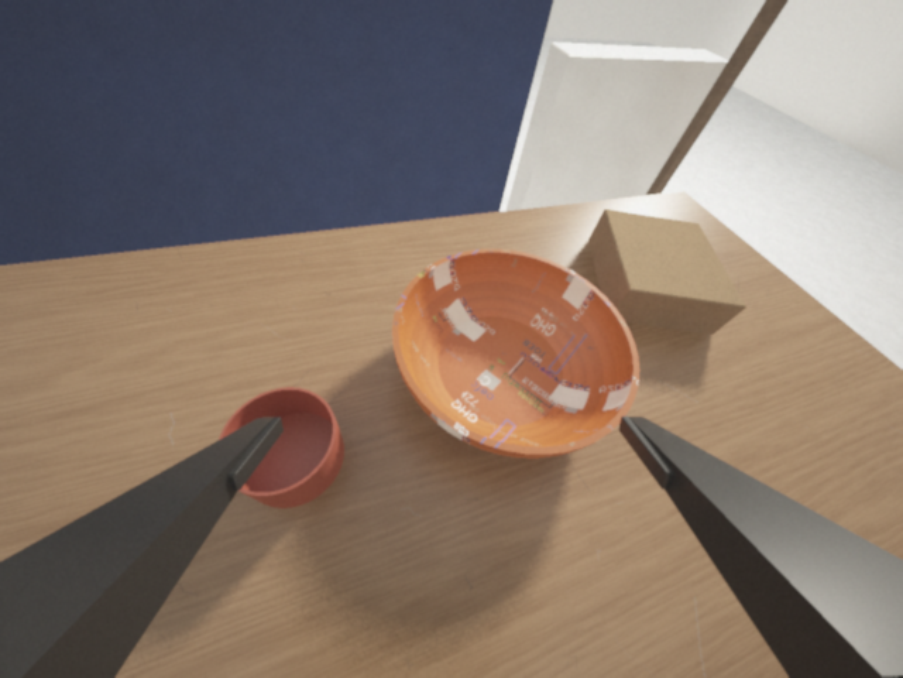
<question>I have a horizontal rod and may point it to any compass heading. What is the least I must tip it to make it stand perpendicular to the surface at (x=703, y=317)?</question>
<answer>Approx. 0°.</answer>
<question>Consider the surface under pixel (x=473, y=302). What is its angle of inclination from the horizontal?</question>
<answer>Approx. 42°.</answer>
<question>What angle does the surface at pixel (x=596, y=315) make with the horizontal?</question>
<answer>Approx. 72°.</answer>
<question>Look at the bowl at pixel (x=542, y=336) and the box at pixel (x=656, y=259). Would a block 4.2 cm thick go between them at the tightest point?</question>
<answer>No.</answer>
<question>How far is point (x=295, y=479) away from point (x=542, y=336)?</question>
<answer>Approx. 15.1 cm.</answer>
